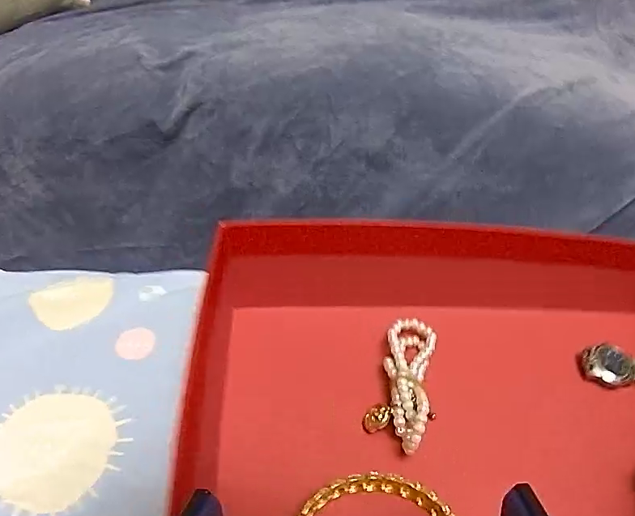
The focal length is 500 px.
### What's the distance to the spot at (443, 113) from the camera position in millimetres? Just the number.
600

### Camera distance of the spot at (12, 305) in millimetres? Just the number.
236

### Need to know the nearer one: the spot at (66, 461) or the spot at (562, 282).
spot at (66, 461)

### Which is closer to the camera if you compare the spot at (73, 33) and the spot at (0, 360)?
spot at (0, 360)

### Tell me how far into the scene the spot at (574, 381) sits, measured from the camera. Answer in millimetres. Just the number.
209

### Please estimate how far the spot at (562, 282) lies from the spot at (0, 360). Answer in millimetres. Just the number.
284

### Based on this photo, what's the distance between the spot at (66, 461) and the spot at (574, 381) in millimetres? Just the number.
229

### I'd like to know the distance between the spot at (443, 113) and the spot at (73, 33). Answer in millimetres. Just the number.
603

